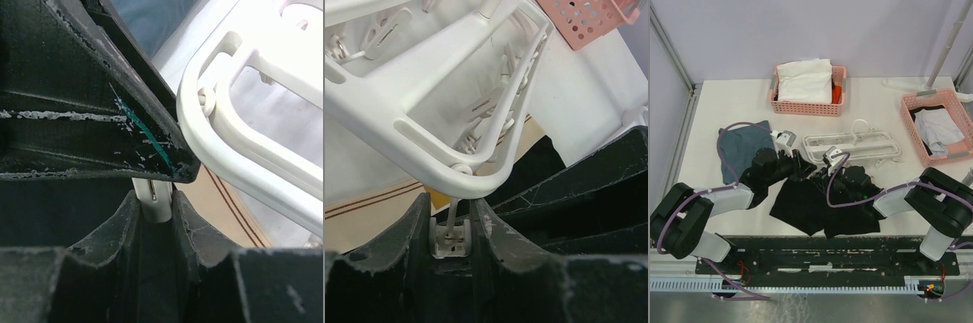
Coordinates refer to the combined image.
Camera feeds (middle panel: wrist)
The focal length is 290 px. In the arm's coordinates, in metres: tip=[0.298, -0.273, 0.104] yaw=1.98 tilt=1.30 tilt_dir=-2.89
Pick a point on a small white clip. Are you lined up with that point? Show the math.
Small white clip: at (451, 239)
Where the gripper would land if lowered vertically: (451, 198)
Gap right in the picture ≈ 0.000 m
Gap up in the picture ≈ -0.020 m
Picture right, in the arm's axes = (cos(yaw), sin(yaw)) = (cos(1.98), sin(1.98)) = (-0.398, 0.917)
Picture up, in the arm's axes = (-sin(yaw), cos(yaw)) = (-0.917, -0.398)
Move = gap right · picture right + gap up · picture up = 0.000 · (-0.398, 0.917) + (-0.020) · (-0.917, -0.398) = (0.018, 0.008) m
New position = tip + move = (0.298, -0.273) + (0.018, 0.008) = (0.316, -0.265) m
Length of the move = √(0.018² + 0.008²) = 0.01970 m
Lined up (within 0.02 m)? 0.01970 < 0.02, so yes
